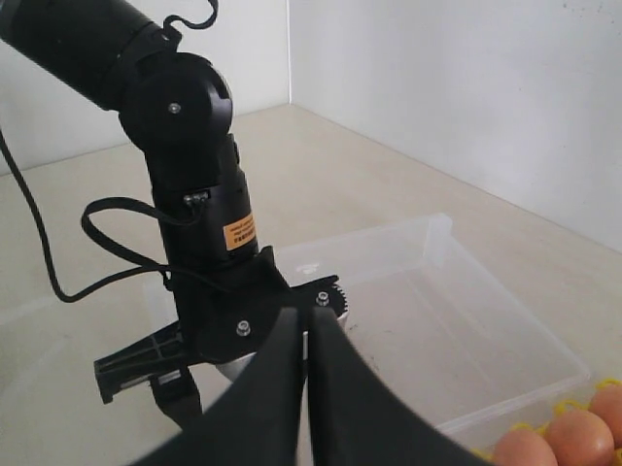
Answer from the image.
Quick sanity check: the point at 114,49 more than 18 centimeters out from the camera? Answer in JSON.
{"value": true}

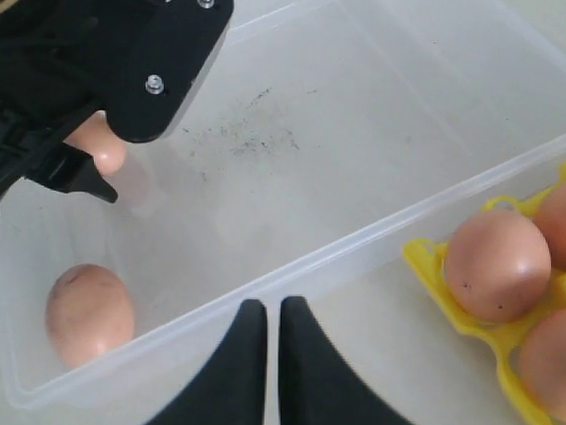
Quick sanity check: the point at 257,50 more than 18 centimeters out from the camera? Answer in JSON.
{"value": true}

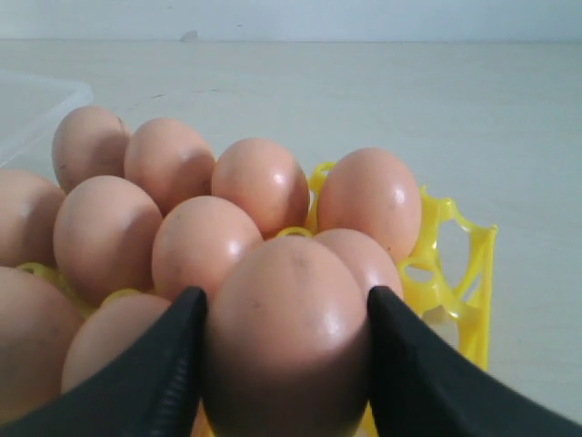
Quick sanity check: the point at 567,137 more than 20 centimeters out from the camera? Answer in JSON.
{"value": true}

